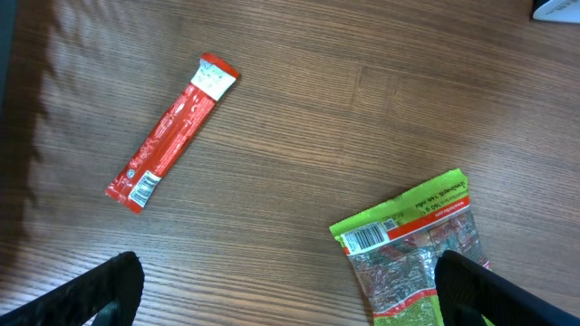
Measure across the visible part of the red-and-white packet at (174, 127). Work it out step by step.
True size ≈ 15.2 cm
Edges: (121, 203), (223, 60)
Size in pixels = √((223 - 121)² + (203 - 60)²) = 176 px
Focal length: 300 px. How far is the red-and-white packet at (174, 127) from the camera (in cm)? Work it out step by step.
Depth = focal length · true size / size in pixels = 300 · 15.2 / 176 = 25.9 cm
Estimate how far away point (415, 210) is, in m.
0.282
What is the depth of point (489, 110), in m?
0.290
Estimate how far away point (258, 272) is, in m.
0.281
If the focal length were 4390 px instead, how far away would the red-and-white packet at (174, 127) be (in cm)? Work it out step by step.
Depth = focal length · true size / size in pixels = 4390 · 15.2 / 176 = 379.1 cm
